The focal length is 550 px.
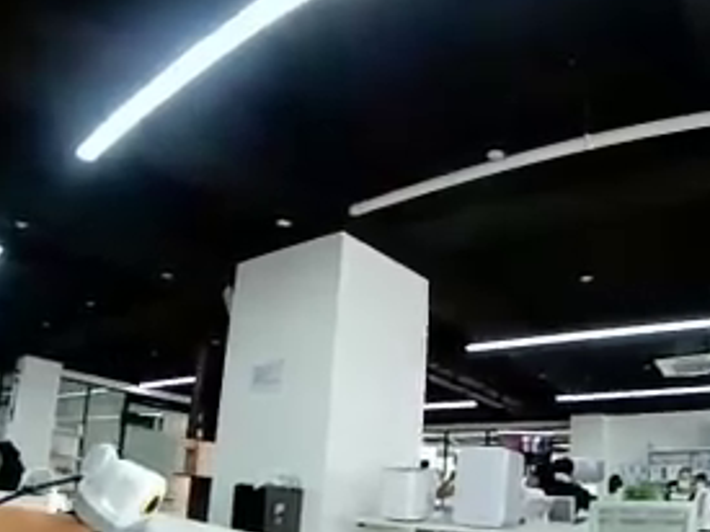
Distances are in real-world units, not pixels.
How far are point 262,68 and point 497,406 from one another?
162.02 inches

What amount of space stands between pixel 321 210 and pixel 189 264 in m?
1.364

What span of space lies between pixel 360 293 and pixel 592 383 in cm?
343.6

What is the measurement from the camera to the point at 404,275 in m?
4.113

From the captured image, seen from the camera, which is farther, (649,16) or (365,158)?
(365,158)

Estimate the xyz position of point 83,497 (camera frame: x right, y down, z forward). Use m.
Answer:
(-0.248, 0.205, 0.421)

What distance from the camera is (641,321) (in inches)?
187.93

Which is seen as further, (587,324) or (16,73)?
(587,324)

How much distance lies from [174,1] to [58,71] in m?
0.817

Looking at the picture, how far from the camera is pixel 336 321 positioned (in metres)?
3.412

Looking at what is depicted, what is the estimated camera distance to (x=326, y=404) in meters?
3.191

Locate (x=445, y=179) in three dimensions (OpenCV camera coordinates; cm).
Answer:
(54.6, -53.2, 325.6)

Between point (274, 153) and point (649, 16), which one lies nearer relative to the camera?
point (649, 16)

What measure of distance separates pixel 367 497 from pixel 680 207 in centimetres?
284.6

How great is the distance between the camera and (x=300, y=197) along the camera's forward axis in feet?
11.759

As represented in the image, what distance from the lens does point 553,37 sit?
229.9 centimetres

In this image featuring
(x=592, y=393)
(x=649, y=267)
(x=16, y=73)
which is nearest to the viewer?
(x=16, y=73)

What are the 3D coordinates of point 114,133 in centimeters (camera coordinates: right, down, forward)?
(-123.8, -75.6, 265.6)

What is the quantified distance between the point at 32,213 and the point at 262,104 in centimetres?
214.4

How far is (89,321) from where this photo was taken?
522.6 cm

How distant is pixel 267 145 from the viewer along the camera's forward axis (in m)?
3.156

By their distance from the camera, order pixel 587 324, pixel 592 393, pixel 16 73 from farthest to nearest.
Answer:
pixel 592 393 > pixel 587 324 > pixel 16 73

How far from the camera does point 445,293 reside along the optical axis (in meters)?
4.731
